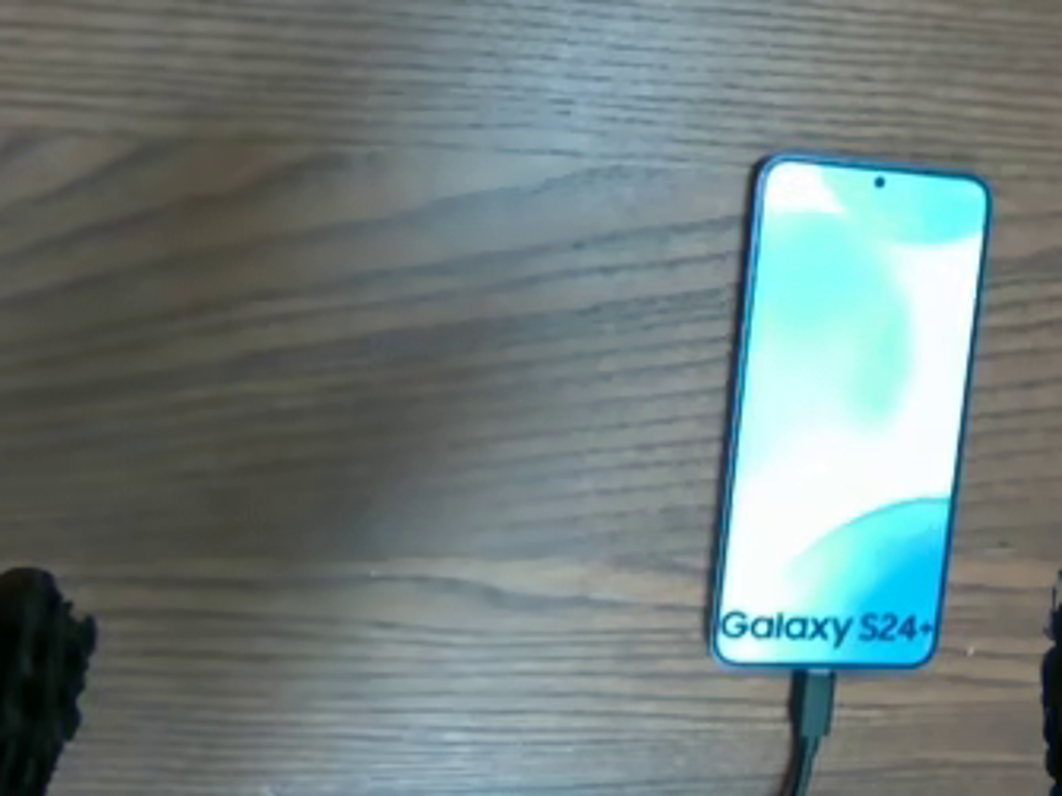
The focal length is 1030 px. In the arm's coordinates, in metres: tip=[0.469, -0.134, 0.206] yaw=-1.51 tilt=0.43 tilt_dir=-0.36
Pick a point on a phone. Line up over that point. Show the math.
Phone: at (867, 229)
Spot straight below the gripper: (441, 332)
Error right in the image ≈ 0.126 m
Error up in the image ≈ 0.030 m
Image right, in the arm's axes = (cos(yaw), sin(yaw)) = (cos(-1.51), sin(-1.51)) = (0.061, -0.998)
Image up, in the arm's axes = (-sin(yaw), cos(yaw)) = (0.998, 0.061)
Move = error right × image right + error up × image up = 0.126 × (0.061, -0.998) + 0.030 × (0.998, 0.061) = (0.038, -0.124) m
Goal = tip + move = (0.469, -0.134) + (0.038, -0.124) = (0.507, -0.258) m
Distance to move = √(0.038² + (-0.124)²) = 0.130 m
Lined up already (within 0.02 m)? 0.130 ≥ 0.02, so no
